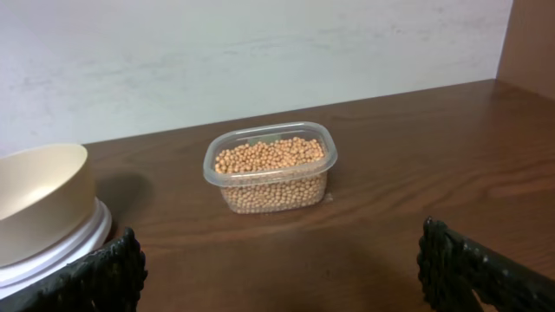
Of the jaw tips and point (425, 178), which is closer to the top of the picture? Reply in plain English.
Point (425, 178) is nearer the top of the picture than the jaw tips.
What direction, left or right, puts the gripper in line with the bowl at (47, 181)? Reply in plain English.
Pretty sure it's left.
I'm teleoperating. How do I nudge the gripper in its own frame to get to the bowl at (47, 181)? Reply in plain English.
Shift 30.6 cm to the left, 11.6 cm down and 24.9 cm forward.
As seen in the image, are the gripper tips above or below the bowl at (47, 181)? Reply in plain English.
In the image, the gripper tips are below the bowl at (47, 181).
